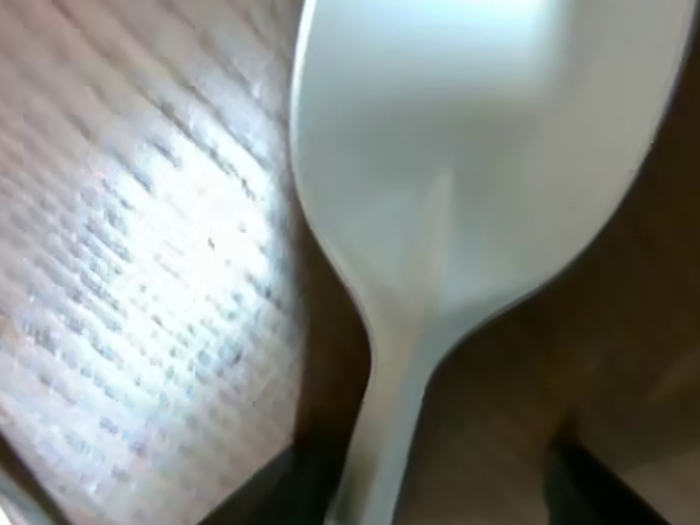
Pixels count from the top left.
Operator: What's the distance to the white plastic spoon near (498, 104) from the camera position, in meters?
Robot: approximately 0.065 m
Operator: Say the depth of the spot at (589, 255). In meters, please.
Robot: approximately 0.075 m
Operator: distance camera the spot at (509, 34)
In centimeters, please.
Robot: approximately 6.2 cm
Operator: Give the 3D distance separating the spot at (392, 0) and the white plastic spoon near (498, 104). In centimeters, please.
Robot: approximately 1.6 cm
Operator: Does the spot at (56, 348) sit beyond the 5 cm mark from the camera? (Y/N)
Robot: Y
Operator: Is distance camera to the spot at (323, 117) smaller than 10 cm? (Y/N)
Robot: Y
